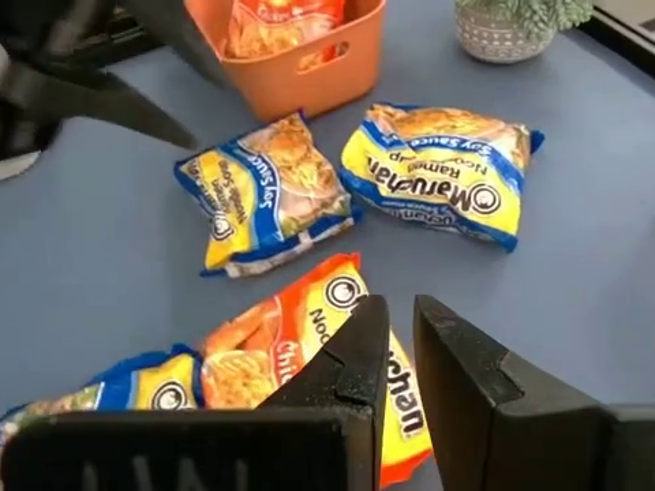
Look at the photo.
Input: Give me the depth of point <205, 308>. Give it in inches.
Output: 12.0
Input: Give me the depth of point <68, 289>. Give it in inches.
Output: 13.2
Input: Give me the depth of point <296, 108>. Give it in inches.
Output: 14.8
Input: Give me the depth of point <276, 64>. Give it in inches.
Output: 13.1
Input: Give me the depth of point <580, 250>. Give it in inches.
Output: 10.9
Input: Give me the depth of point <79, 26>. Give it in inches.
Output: 9.1
